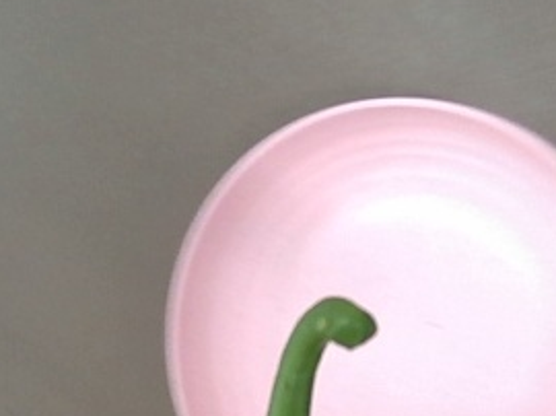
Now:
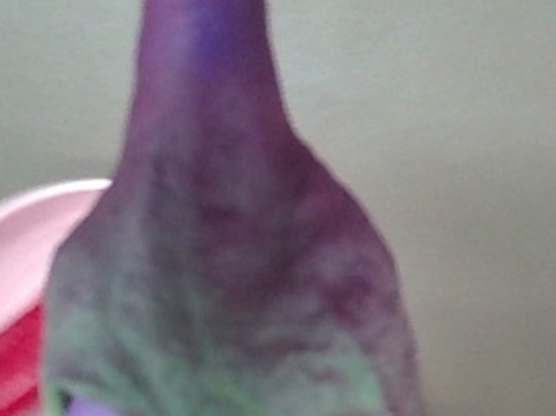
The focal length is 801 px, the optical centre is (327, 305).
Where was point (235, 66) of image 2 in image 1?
moved
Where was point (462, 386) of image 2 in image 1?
out of view
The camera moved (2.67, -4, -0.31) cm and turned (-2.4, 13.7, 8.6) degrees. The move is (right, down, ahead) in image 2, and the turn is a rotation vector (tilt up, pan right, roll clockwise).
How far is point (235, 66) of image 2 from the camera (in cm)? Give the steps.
Same point in image 1: it moved, so can't triangulate
Depth by eye ≈ 9.3 cm
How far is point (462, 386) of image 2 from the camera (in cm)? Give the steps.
Same point in image 1: out of view, so can't triangulate
Depth by eye ≈ 30.4 cm
